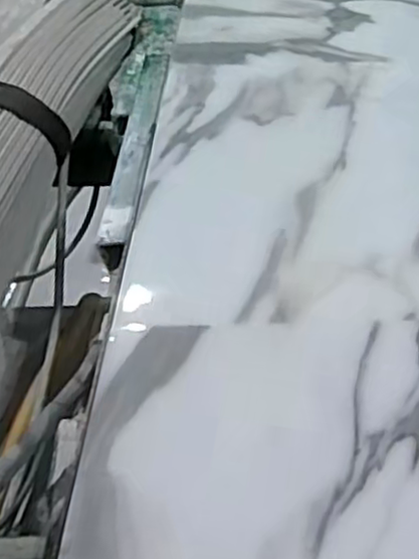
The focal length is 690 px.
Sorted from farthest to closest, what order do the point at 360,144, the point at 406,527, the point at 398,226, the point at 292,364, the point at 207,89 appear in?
the point at 207,89, the point at 360,144, the point at 398,226, the point at 292,364, the point at 406,527

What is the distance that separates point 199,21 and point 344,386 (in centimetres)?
66.6

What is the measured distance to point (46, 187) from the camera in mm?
1111

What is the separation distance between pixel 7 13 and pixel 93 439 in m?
0.803

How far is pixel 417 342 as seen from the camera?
0.673m

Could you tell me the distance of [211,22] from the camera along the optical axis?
1056mm

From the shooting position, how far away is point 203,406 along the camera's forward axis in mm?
675

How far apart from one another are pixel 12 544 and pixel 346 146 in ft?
1.819

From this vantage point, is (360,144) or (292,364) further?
(360,144)

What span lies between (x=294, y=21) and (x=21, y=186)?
1.577ft

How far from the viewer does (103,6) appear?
117.7cm

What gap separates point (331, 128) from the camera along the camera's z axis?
875 millimetres

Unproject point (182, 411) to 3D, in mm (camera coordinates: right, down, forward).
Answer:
(-22, 120, 675)

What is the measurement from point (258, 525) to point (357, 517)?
8.2 centimetres

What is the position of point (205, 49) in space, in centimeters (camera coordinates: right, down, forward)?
(-0.7, -34.9, 101.8)

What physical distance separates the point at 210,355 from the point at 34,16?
2.450 feet

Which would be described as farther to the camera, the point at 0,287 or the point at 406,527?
the point at 0,287

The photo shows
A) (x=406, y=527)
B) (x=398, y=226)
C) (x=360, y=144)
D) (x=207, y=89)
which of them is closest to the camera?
(x=406, y=527)

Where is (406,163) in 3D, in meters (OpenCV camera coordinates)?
(0.244, -0.144, 0.818)

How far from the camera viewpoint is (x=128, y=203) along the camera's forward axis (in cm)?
85.6

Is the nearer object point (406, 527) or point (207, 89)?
point (406, 527)

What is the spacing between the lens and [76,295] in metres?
1.131

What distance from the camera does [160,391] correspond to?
69.0 centimetres
